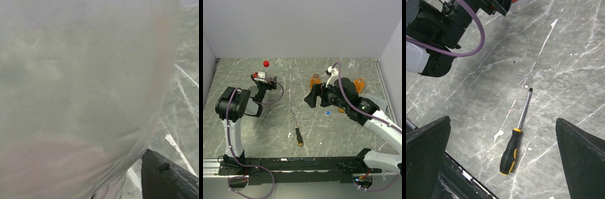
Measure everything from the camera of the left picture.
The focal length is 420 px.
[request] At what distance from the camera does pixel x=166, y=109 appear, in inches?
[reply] roughly 12.7 inches
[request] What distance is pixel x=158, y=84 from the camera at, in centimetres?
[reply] roughly 34.4 centimetres
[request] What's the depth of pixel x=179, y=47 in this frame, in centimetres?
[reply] roughly 38.6 centimetres
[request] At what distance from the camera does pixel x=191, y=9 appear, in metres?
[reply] roughly 0.444 metres
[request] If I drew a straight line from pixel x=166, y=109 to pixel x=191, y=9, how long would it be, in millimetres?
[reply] roughly 163 millimetres
